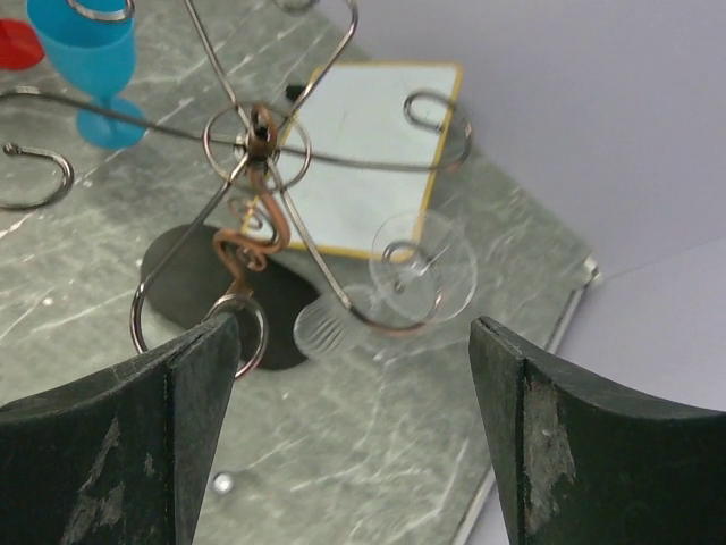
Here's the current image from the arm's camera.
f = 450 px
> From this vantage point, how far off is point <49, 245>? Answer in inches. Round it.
19 inches or so.
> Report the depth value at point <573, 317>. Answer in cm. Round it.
Point <573, 317> sits about 72 centimetres away.
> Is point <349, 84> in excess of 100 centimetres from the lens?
no
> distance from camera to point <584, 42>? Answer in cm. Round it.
The depth is 53 centimetres.
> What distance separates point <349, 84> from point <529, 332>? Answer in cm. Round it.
Looks like 43 centimetres.
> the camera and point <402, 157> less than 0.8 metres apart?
yes
